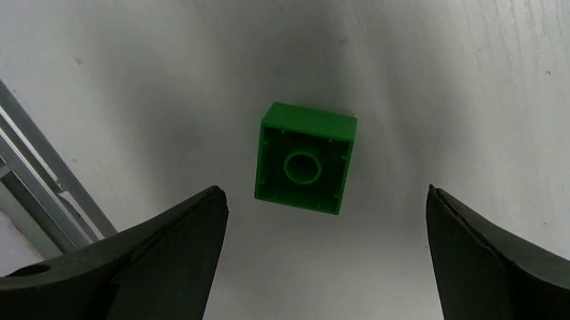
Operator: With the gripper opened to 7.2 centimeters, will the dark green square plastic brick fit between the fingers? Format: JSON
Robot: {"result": true}
